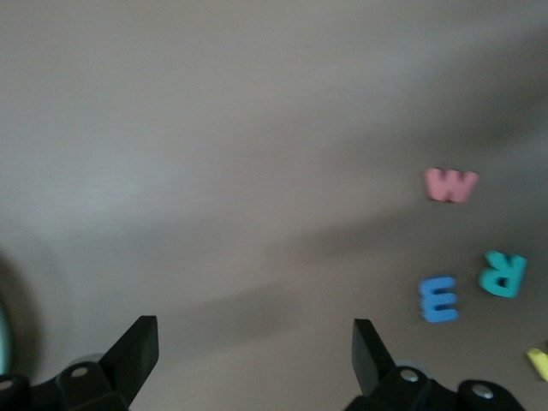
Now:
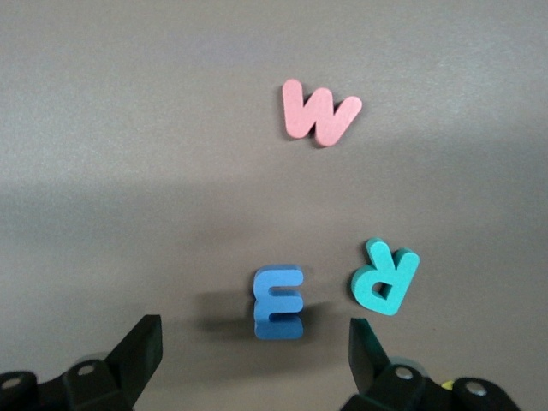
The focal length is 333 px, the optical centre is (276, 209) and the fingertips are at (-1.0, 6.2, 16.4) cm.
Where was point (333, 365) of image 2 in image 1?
[478, 333]
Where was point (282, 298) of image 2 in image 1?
[441, 295]
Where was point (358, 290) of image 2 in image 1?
[485, 284]
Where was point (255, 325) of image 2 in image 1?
[426, 314]
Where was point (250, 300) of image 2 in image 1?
[418, 299]
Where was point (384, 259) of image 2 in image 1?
[500, 262]
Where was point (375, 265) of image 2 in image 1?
[494, 266]
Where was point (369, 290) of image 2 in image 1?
[493, 283]
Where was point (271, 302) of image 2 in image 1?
[433, 299]
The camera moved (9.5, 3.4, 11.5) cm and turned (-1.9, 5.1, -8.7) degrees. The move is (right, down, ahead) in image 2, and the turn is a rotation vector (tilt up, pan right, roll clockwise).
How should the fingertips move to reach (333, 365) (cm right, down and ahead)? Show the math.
In image 1: (478, 333)
Lens distortion: small
Corrected for the turn = (478, 333) rotated by (1.9, -5.1, 8.7) degrees = (419, 341)
Shift in x = 419 - 333 = 86 px
Pixels from centre = 419 - 276 = 143 px
Depth = (focal length * move right - pixels from centre * move ahead) / shift = (333 * 9.5 - 143 * 11.5) / 86 = (3163.5 - 1644.5) / 86 = 1519 / 86 = 17.7 cm
Right of the camera = (x - centre x) * depth / focal length = (333 - 276) * 17.7 / 333 = 3.0 cm
Down from the camera = (y - centre y) * depth / focal length = (365 - 209) * 17.7 / 333 = 8.3 cm
From the fingertips = (right, down, depth) - fingertips = (3.0, 8.3, 17.7) - (-1.0, 6.2, 16.4) = (4.0, 2.1, 1.3) cm
Between the fingers? no
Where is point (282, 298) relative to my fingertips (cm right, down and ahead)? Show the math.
In image 1: (441, 295)
Lens distortion: small
Corrected for the turn = (441, 295) rotated by (1.9, -5.1, 8.7) degrees = (391, 301)
Shift in x = 391 - 282 = 109 px
Pixels from centre = 391 - 276 = 115 px
Depth = (focal length * move right - pixels from centre * move ahead) / shift = (333 * 9.5 - 115 * 11.5) / 109 = (3163.5 - 1322.5) / 109 = 1841 / 109 = 16.9 cm
Right of the camera = (x - centre x) * depth / focal length = (282 - 276) * 16.9 / 333 = 0.3 cm
Down from the camera = (y - centre y) * depth / focal length = (298 - 209) * 16.9 / 333 = 4.5 cm
From the fingertips = (right, down, depth) - fingertips = (0.3, 4.5, 16.9) - (-1.0, 6.2, 16.4) = (1.3, -1.7, 0.5) cm
Between the fingers? maybe
